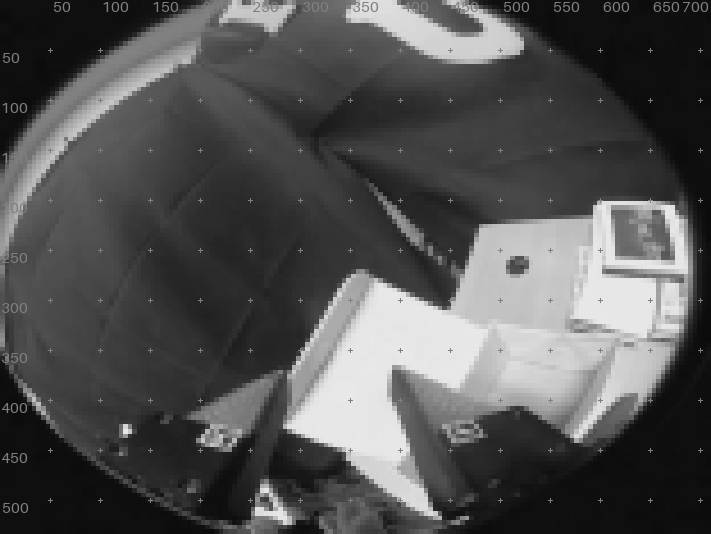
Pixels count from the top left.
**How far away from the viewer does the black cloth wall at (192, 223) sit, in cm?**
roughly 54.6 centimeters

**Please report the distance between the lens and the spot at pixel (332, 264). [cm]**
roughly 74.0 centimeters

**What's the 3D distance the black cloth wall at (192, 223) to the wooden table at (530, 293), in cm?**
roughly 84.5 centimeters

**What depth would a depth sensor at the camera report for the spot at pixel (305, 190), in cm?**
roughly 69.3 centimeters

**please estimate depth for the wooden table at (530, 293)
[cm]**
roughly 41.7 centimeters

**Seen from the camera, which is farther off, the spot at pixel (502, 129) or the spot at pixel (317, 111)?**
the spot at pixel (317, 111)

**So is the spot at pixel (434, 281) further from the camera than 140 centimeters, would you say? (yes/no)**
no

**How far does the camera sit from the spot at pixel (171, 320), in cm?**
roughly 50.5 centimeters

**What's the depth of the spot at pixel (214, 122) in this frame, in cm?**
roughly 53.8 centimeters

